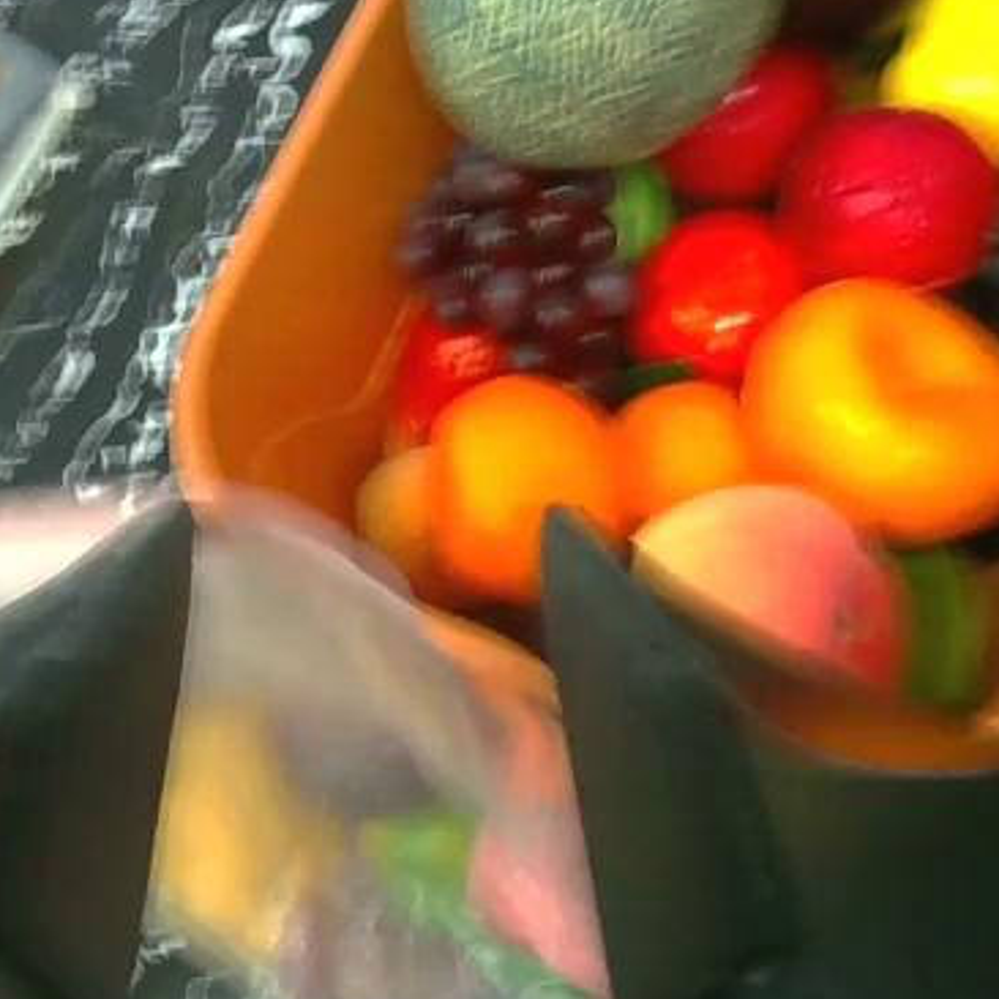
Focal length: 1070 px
In the left-right direction, the red-pink fruit @ (757,560) is displaced from the claw by 10.4 cm right.
